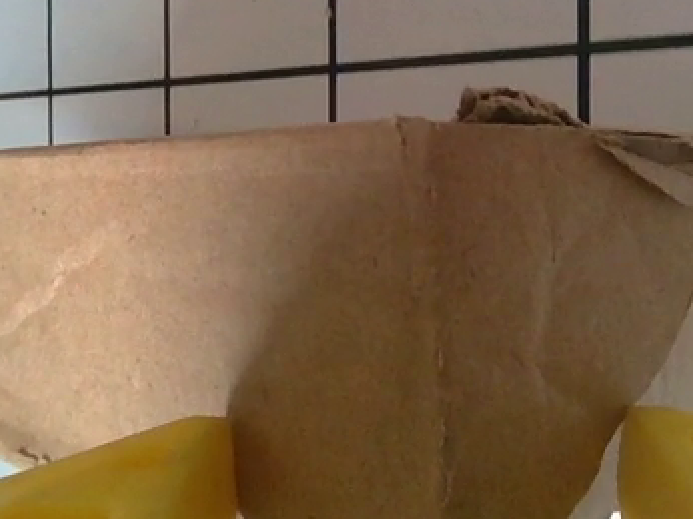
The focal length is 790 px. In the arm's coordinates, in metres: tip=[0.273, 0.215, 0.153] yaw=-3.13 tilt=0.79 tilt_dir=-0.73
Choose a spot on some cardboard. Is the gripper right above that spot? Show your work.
Cardboard: at (427, 313)
Spot straight below the gripper: (429, 454)
Error right in the picture ≈ 0.013 m
Error up in the picture ≈ 0.020 m
Picture right, in the arm's axes = (cos(yaw), sin(yaw)) = (cos(-3.13), sin(-3.13)) = (-1.000, -0.012)
Picture up, in the arm's axes = (-sin(yaw), cos(yaw)) = (0.012, -1.000)
Move = error right × picture right + error up × picture up = 0.013 × (-1.000, -0.012) + 0.020 × (0.012, -1.000) = (-0.013, -0.020) m
Goal = tip + move = (0.273, 0.215) + (-0.013, -0.020) = (0.260, 0.195) m
Length of the move = √((-0.013)² + (-0.020)²) = 0.024 m
Lined up (within 0.02 m)? 0.024 ≥ 0.02, so no
